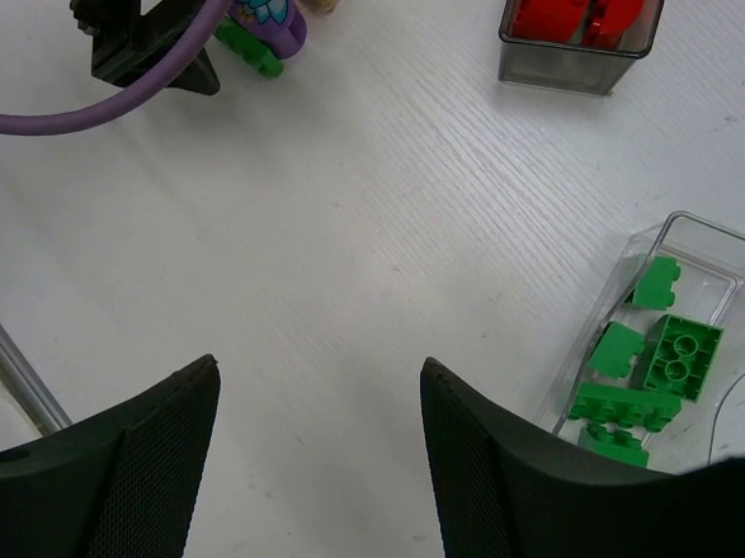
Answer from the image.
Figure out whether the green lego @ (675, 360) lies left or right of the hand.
Right.

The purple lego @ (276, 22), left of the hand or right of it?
Left.

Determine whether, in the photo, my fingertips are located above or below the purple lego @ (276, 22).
Below.

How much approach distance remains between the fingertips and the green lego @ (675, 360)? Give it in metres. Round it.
0.09 metres.

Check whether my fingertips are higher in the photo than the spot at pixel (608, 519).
Yes.

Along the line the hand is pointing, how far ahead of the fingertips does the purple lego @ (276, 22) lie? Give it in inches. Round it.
11 inches.

